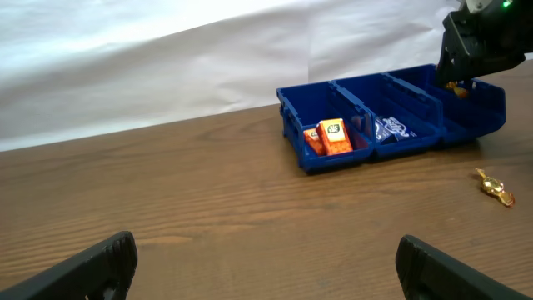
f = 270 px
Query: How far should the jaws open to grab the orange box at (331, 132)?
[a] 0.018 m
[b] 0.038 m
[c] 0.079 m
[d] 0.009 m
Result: b
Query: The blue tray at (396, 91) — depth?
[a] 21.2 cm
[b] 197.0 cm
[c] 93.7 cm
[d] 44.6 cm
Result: d
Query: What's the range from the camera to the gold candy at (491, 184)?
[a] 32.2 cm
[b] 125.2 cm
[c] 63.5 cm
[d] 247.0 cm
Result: a
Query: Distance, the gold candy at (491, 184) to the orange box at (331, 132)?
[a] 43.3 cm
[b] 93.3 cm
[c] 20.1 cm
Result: c
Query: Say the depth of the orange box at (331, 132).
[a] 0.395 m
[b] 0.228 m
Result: a
